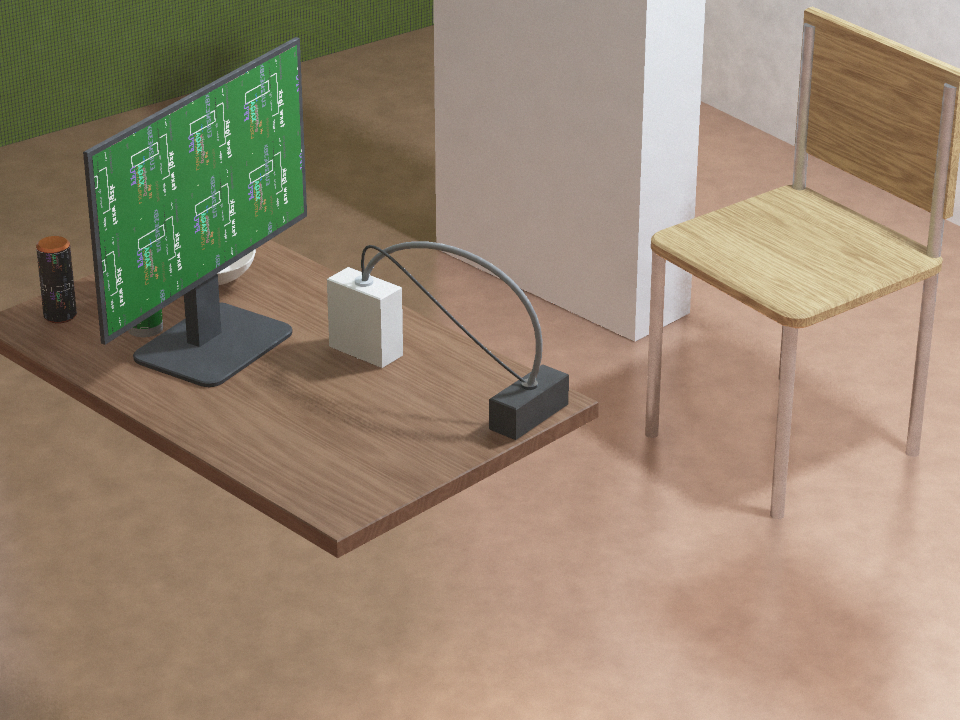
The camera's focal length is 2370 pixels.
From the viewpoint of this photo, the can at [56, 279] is 3.75 m away.
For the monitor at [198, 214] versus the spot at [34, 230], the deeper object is the spot at [34, 230].
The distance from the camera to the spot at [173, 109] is 3.47 m.
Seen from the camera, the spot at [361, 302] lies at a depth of 3.63 m.
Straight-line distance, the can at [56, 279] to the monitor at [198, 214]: 0.30 m.
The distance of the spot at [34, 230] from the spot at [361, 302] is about 2.32 m.
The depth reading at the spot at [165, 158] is 3.48 m.
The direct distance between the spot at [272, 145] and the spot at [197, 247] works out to 0.22 m.
